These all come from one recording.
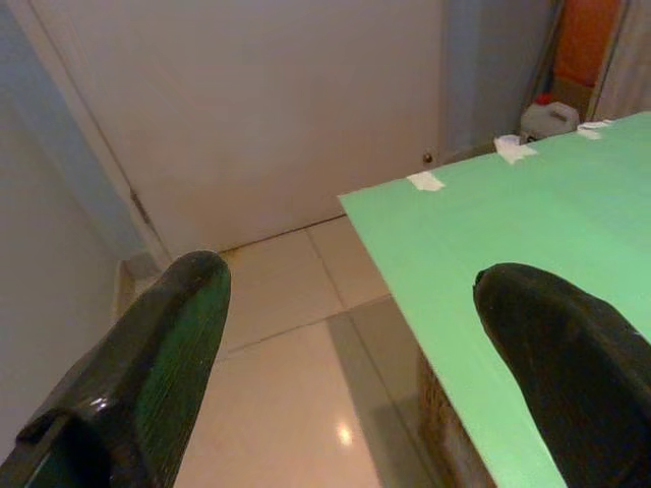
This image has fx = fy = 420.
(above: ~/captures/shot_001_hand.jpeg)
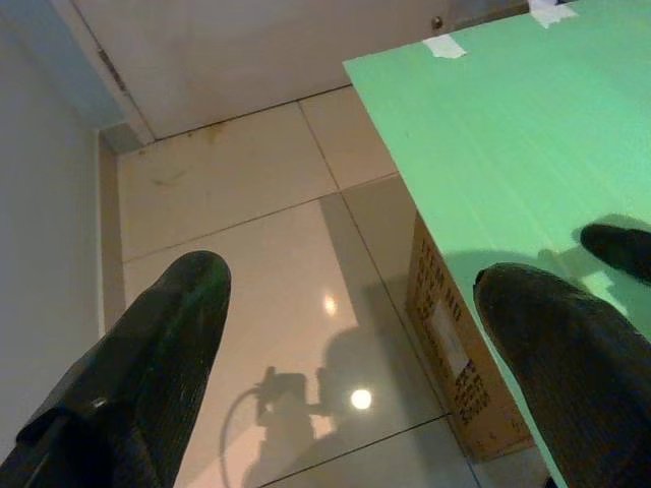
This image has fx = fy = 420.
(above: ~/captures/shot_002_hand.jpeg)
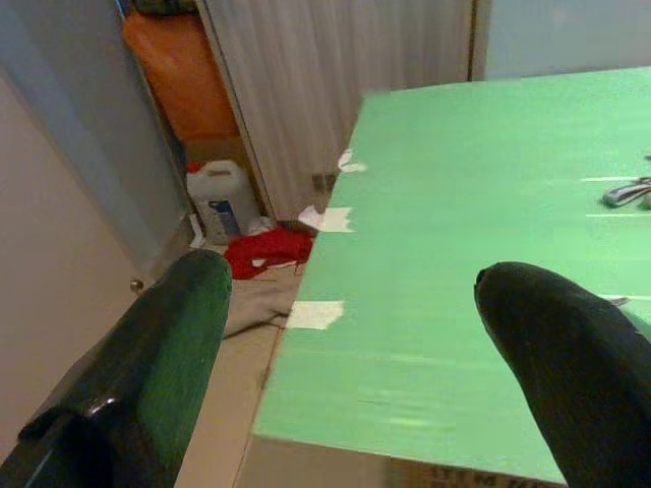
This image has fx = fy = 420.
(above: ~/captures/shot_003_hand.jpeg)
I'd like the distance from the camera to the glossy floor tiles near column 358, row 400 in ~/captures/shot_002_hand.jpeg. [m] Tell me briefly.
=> The glossy floor tiles near column 358, row 400 in ~/captures/shot_002_hand.jpeg sits about 0.797 m away.
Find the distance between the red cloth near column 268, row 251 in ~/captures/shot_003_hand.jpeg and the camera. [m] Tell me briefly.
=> Roughly 1.140 m.
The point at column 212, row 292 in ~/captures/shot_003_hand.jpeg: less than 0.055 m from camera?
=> no
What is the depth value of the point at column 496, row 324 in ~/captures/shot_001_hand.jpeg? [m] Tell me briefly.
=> The camera is 0.094 m from the point at column 496, row 324 in ~/captures/shot_001_hand.jpeg.
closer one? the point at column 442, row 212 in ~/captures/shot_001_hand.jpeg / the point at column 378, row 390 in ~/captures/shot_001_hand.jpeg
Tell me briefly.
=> The point at column 442, row 212 in ~/captures/shot_001_hand.jpeg, it seems.
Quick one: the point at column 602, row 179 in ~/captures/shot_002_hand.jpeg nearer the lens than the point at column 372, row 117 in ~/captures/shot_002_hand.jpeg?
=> yes
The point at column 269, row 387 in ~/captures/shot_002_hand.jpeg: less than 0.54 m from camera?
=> no
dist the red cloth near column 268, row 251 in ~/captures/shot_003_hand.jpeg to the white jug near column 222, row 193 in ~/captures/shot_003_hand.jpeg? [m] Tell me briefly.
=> The distance is about 0.198 m.
